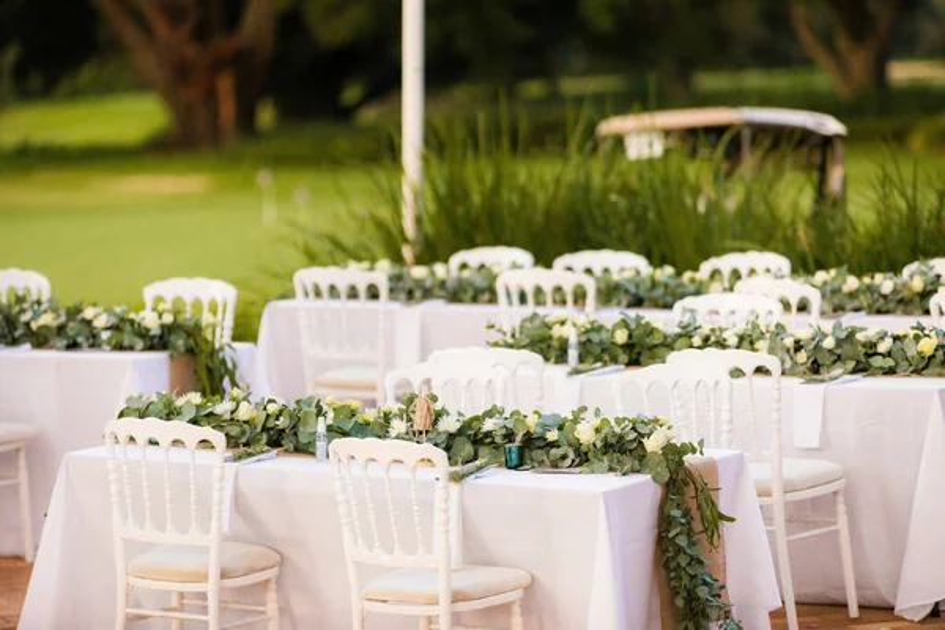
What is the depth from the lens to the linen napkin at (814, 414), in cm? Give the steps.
Edge pixels: (846, 374), (799, 449)
True span parallel to the image plane: about 29.1 cm
Span in the image = sqrt((846 - 799)^2 + (449 - 374)^2) = 89 px
Focal length: about 3300 px
Depth = focal length * true span / span in the image = 3300 * 29.1 / 89 = 1079.0 cm
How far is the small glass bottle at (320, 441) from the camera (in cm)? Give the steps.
Edge pixels: (321, 415), (321, 461)
True span parallel to the image plane: about 12.8 cm
Span in the image = 461 - 415 = 46 px
Depth = focal length * true span / span in the image = 3300 * 12.8 / 46 = 918.3 cm
